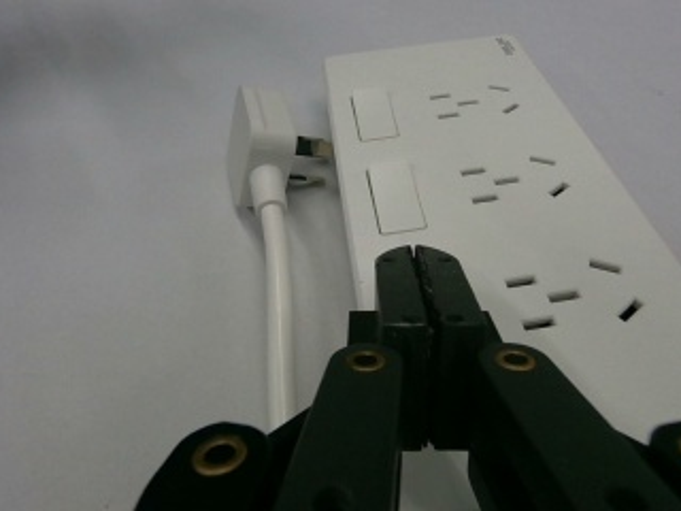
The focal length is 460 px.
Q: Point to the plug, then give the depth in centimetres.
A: x=254, y=150, 15.4 centimetres
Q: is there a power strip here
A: yes
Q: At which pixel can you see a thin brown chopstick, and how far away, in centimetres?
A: no thin brown chopstick in this image
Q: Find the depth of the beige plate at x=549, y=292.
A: not visible
